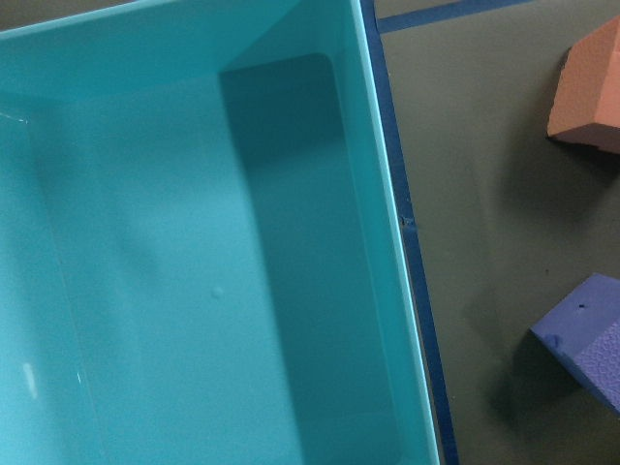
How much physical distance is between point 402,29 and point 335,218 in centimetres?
13.6

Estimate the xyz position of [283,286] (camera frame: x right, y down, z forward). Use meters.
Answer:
(-0.019, 0.037, 0.324)

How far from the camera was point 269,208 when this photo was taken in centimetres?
31.9

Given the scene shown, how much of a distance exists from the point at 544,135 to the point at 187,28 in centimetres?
23.9

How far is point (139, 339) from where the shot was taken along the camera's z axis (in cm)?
33.2

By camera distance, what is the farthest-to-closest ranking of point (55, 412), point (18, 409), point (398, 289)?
point (55, 412)
point (18, 409)
point (398, 289)

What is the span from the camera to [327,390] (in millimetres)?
331

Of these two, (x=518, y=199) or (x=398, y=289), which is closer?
(x=398, y=289)

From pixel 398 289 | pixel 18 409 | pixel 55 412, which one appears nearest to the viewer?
pixel 398 289

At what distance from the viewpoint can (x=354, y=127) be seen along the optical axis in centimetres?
27.3

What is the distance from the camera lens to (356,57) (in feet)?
0.726

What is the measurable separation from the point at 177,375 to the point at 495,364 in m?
0.232

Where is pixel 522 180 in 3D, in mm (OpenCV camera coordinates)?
(147, -38, 311)

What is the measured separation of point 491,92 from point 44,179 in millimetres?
321

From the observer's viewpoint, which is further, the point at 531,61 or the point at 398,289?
the point at 531,61

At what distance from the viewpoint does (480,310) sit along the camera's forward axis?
321 millimetres

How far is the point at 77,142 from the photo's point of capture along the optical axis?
0.320 metres

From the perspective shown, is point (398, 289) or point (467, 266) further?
point (467, 266)

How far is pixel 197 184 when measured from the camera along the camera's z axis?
32.0 centimetres

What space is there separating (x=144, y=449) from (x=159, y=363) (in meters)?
0.069

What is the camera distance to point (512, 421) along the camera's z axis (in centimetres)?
32.8

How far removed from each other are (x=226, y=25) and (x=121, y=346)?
23.5cm

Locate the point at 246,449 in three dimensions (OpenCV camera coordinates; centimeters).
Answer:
(-4.8, 16.0, 33.7)
